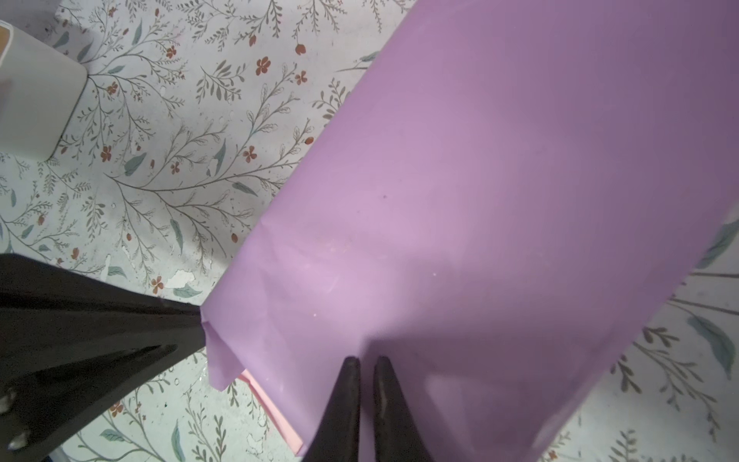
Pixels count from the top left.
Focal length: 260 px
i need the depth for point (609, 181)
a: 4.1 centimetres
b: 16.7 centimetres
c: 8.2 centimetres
c
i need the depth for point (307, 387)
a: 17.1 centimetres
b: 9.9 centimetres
b
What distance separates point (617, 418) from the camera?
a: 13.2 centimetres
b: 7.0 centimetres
a
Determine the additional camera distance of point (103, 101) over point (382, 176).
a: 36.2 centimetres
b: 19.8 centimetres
b
